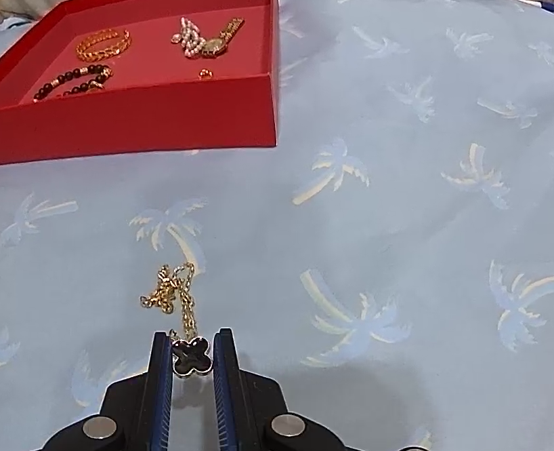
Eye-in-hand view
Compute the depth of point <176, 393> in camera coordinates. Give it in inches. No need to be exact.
Maybe 6 inches.

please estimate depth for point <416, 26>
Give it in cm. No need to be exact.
About 34 centimetres from the camera.

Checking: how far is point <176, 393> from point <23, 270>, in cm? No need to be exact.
Roughly 11 centimetres.

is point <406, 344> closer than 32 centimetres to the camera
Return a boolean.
True

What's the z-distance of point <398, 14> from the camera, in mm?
That's 349 millimetres.

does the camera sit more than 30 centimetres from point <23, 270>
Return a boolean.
False

